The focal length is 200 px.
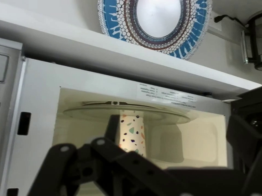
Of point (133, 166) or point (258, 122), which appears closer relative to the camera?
point (133, 166)

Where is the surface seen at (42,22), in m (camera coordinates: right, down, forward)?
(-0.094, -0.081, 0.216)

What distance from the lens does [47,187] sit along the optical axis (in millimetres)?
82

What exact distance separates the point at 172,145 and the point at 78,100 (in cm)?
31.1

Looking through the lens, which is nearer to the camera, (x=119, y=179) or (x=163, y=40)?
(x=119, y=179)

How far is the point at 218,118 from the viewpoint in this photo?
1.330 feet

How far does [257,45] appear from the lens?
901 millimetres

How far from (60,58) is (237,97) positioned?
0.315m

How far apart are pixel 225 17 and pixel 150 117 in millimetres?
782

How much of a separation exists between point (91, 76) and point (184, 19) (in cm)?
58.1

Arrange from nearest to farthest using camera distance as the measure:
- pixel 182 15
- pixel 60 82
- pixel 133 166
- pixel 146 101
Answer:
pixel 133 166
pixel 60 82
pixel 146 101
pixel 182 15

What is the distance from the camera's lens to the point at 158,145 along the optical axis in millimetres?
586

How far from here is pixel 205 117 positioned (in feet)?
1.416

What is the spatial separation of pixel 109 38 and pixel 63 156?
183mm

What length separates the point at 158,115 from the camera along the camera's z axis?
40.7 centimetres

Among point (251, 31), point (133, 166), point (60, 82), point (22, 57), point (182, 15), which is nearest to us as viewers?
point (133, 166)

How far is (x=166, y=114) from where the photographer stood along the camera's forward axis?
37.2 centimetres

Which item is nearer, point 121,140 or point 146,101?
point 146,101

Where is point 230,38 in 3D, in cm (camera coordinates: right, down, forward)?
(48.5, -29.3, 97.1)

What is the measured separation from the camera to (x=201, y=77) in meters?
0.324

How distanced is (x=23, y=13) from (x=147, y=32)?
21.23 inches

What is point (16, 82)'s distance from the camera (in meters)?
0.211

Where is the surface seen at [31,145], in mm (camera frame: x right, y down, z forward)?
(-116, 55, 235)
